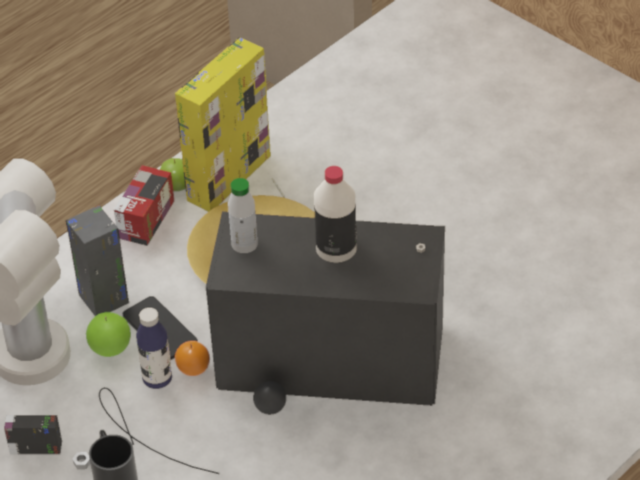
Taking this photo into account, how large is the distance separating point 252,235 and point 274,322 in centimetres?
14.7

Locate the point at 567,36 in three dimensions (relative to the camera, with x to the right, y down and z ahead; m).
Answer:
(0.499, -0.410, 3.936)

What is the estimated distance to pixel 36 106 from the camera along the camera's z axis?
16.868ft

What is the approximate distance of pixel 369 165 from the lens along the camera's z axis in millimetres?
3716

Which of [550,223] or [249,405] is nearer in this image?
[249,405]

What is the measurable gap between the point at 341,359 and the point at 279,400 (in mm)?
127

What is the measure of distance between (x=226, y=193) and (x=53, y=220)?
50.49 inches

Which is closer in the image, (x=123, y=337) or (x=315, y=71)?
(x=123, y=337)

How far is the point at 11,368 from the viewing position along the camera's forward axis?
10.960 ft

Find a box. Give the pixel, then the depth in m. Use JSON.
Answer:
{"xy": [223, 123], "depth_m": 3.539}

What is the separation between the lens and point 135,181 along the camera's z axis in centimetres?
359.4

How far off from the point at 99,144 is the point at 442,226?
6.441 ft

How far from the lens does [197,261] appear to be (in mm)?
3533

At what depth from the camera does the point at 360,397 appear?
3.308 metres

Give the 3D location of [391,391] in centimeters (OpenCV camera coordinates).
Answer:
(12.0, 25.5, 328.6)

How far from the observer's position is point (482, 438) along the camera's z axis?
10.660 feet

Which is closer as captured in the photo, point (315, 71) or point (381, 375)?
point (381, 375)

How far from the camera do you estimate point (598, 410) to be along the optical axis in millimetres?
3283
